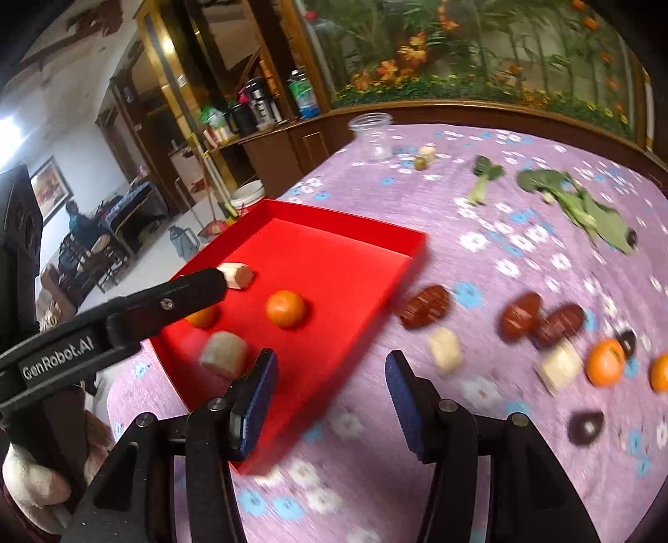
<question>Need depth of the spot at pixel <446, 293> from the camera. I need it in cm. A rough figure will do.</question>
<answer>Roughly 18 cm from the viewpoint.</answer>
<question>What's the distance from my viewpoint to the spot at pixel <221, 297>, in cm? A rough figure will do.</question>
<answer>Roughly 13 cm.</answer>
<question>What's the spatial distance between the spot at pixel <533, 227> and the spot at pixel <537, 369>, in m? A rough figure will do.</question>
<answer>About 0.18 m, straight-line.</answer>
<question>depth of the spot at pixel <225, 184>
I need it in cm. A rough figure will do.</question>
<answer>The spot at pixel <225, 184> sits about 196 cm away.</answer>
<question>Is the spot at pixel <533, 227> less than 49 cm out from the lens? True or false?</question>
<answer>True.</answer>
